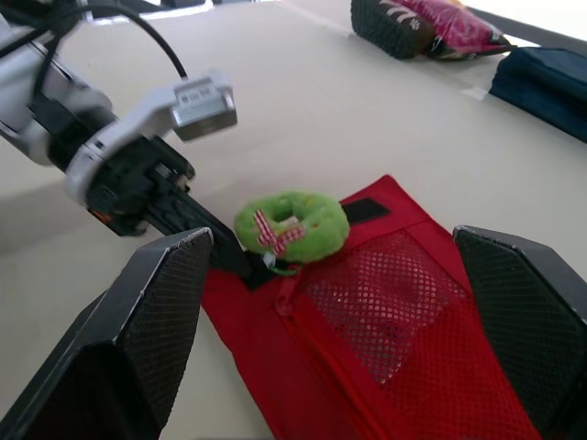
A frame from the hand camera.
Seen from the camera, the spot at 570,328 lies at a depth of 6.0 cm.
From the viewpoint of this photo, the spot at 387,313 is 22.7 cm away.
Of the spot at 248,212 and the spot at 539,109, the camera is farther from the spot at 539,109.
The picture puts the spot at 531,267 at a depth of 7.0 cm.
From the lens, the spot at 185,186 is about 27.5 cm away.
